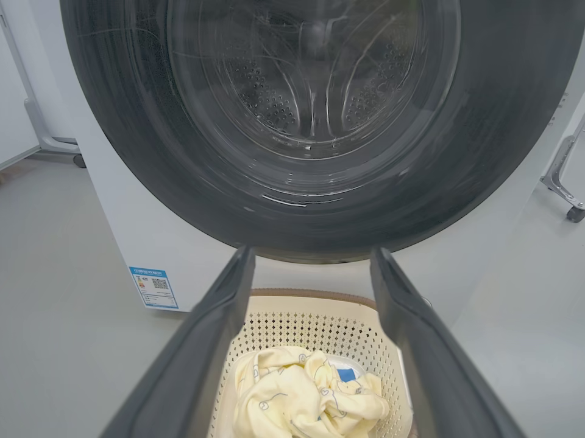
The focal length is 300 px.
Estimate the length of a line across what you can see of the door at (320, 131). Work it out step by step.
True size ~ 46.2 cm
Edges: (103, 131), (542, 131)
Apparent size = 542 - 103 = 439 px
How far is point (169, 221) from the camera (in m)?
0.436
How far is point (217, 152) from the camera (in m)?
0.379
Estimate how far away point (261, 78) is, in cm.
36.6
